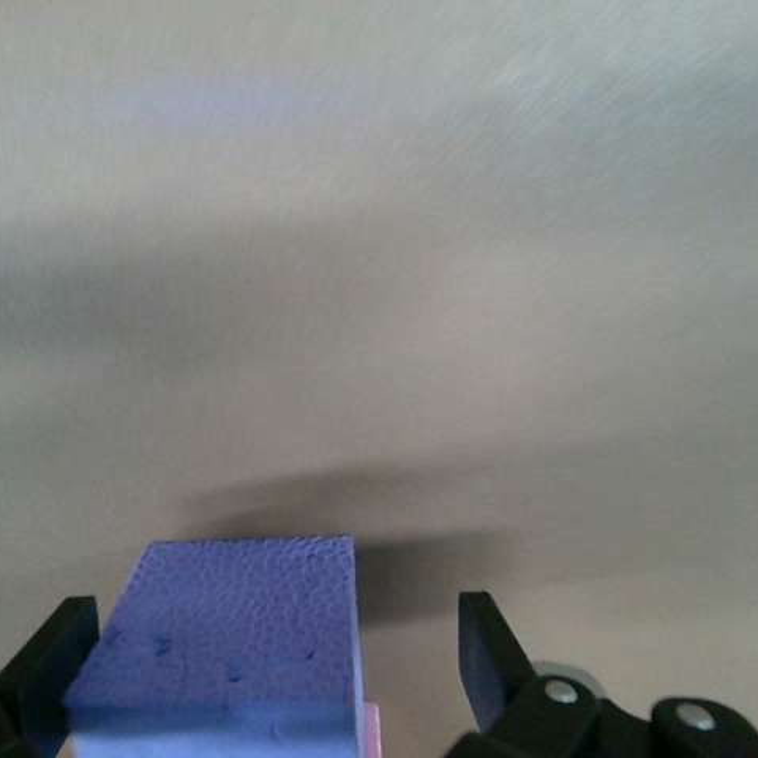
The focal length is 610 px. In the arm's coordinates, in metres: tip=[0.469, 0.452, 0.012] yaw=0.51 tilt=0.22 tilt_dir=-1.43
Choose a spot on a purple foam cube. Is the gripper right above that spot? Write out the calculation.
Purple foam cube: pixel (220, 640)
Going straight down, the gripper lands at: (288, 566)
Error right in the picture ≈ -0.010 m
Error up in the picture ≈ 0.010 m (measured in the arm's xy plane; from this camera angle, the point appears below the landing spot)
Picture right, in the arm's axes = (cos(yaw), sin(yaw)) = (cos(0.51), sin(0.51)) = (0.873, 0.488)
Picture up, in the arm's axes = (-sin(yaw), cos(yaw)) = (-0.488, 0.873)
Move = error right × picture right + error up × picture up = -0.010 × (0.873, 0.488) + 0.010 × (-0.488, 0.873) = (-0.014, 0.004) m
New position = tip + move = (0.469, 0.452) + (-0.014, 0.004) = (0.455, 0.456) m
Distance to move = √((-0.014)² + 0.004²) = 0.015 m
Lined up (within 0.02 m)? 0.015 < 0.02, so yes
